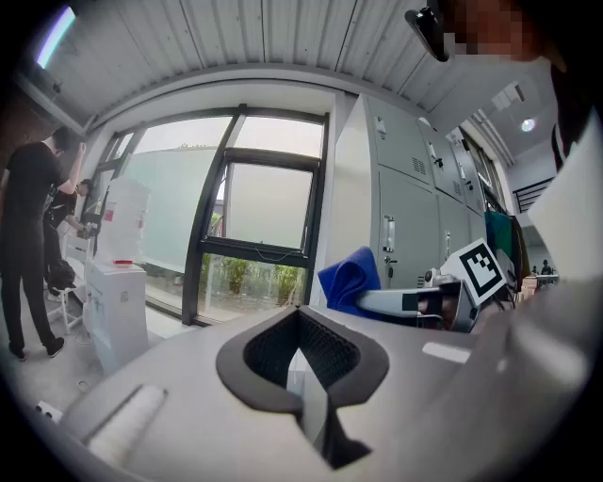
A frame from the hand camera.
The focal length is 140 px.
Please tell me the depth of pixel (211,240) as seen from the camera. Answer in centimetres. Tell me briefly.
Looks like 98.7 centimetres.
what is distance of pixel (243,159) to the camera
Answer in centimetres. Tell me briefly.
113.2 centimetres, roughly.
Can you tell how far pixel (317,205) is from the camera? Answer in centimetres. Tell me briefly.
About 108.6 centimetres.
Please report the distance between the lens and pixel (366,298). Answer in centimetres. Tell me briefly.
About 16.2 centimetres from the camera.
